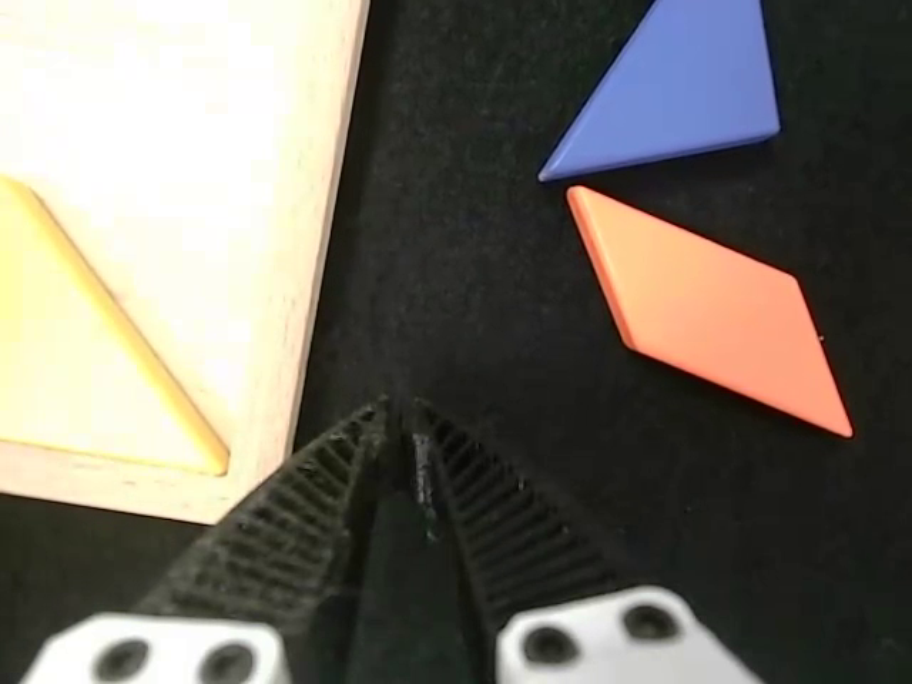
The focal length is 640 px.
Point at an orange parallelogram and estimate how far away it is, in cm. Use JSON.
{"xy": [708, 308], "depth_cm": 13.2}
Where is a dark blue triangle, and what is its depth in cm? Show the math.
Location: (677, 93)
Edge pixels: (638, 26), (662, 158)
Size in pixels = sqrt((662 - 638)**2 + (158 - 26)**2) = 134 px
True size ~ 2.6 cm
Depth = focal length * true size / size in pixels = 640 * 2.6 / 134 = 12.4 cm
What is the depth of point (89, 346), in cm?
13.0
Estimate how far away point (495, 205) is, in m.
0.137
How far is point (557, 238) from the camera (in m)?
0.138
